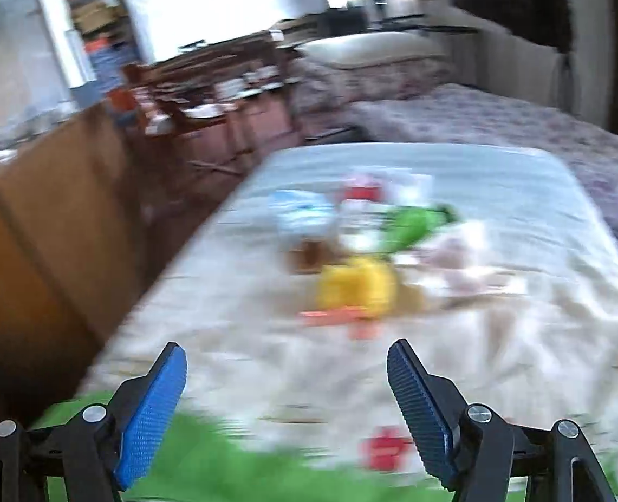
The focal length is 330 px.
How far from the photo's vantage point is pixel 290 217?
0.332 m

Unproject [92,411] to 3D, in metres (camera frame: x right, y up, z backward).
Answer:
(-0.056, -0.042, -0.066)

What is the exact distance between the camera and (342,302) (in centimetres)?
24.0

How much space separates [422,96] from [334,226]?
1.433 metres

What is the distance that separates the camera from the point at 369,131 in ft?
3.975

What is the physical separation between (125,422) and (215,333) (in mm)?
202

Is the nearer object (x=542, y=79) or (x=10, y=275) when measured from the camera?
(x=10, y=275)

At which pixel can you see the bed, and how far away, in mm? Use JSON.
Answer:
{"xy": [529, 346], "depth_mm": 196}

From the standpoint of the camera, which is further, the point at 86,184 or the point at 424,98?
the point at 424,98

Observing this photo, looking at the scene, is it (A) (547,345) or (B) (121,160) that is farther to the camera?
(B) (121,160)

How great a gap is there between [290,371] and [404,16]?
2338 mm

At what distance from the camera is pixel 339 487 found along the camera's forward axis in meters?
0.151

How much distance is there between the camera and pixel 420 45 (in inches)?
55.82

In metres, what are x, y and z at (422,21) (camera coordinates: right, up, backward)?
(0.770, 1.506, -1.723)

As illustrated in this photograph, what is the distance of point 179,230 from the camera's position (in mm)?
1470

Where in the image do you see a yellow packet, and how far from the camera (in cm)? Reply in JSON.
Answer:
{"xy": [356, 286], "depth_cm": 23.7}

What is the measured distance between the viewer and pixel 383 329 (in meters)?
0.239

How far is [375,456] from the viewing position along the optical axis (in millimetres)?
164

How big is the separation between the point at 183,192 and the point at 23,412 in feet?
4.588

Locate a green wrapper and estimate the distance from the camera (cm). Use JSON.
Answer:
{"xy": [416, 222], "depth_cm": 27.9}
